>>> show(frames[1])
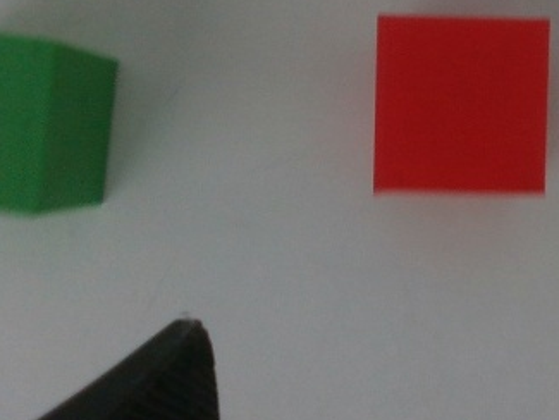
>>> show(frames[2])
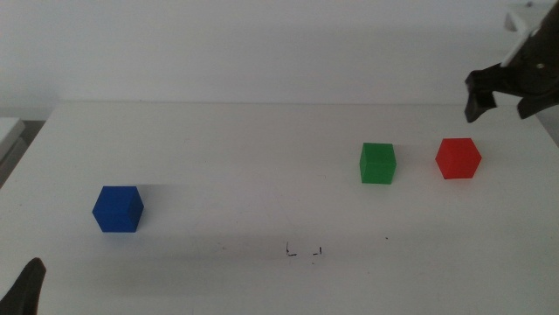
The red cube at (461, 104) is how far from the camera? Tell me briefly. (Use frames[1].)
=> 21.8 centimeters.
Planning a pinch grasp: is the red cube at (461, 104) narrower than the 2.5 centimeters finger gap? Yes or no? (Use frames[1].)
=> No
